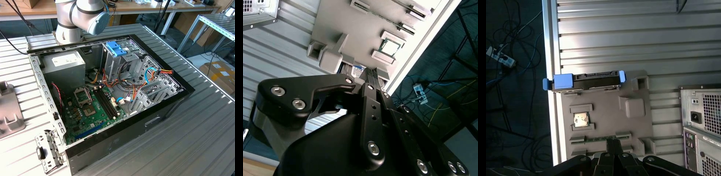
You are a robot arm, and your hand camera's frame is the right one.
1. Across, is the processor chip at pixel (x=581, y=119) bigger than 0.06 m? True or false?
False
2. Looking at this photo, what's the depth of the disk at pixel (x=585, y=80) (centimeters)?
It's roughly 21.2 cm from the lens.
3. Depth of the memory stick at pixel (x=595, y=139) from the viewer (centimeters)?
Its depth is about 34.9 cm.
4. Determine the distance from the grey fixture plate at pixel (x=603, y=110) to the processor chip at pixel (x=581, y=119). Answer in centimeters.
Close to 5.9 cm.
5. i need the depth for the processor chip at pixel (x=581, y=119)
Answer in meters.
About 0.351 m from the camera.
